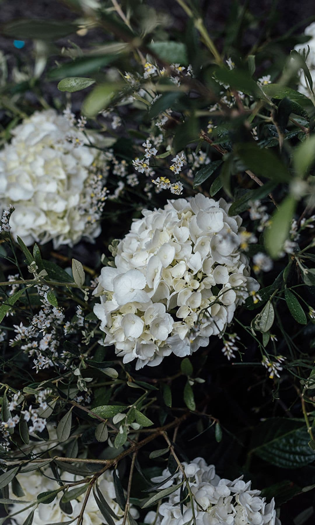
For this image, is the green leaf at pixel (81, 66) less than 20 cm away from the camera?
no
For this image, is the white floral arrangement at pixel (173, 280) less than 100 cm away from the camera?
yes
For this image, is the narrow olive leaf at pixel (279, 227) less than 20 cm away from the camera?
no
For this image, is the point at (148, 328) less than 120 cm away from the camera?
yes
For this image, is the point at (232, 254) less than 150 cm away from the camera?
yes
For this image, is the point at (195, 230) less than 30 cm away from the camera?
no
